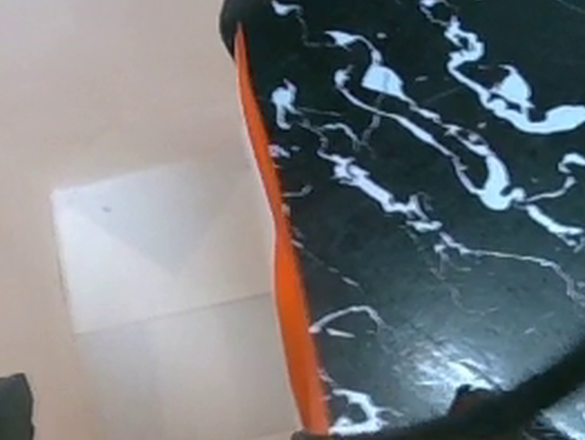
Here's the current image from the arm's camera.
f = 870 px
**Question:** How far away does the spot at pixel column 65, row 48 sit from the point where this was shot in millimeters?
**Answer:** It's 290mm away.

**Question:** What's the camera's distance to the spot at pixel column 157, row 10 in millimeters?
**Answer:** About 278mm.

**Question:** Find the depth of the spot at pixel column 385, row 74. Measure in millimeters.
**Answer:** It's roughly 431mm from the lens.

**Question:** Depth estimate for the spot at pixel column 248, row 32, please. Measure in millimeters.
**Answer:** About 442mm from the camera.

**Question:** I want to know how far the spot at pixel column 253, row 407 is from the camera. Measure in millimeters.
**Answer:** 401mm from the camera.

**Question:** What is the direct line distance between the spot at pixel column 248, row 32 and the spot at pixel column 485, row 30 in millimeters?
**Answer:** Somewhere around 115mm.

